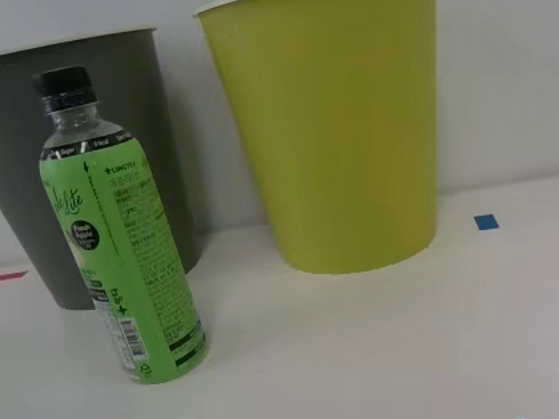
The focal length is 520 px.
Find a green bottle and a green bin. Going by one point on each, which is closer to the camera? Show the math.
Green bottle: pixel (117, 241), depth ≈ 31.6 cm
Green bin: pixel (333, 117), depth ≈ 40.1 cm
Comparison: 31.6 < 40.1
Answer: green bottle
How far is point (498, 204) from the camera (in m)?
0.548
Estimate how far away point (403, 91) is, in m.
0.409
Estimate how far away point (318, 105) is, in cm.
39.6
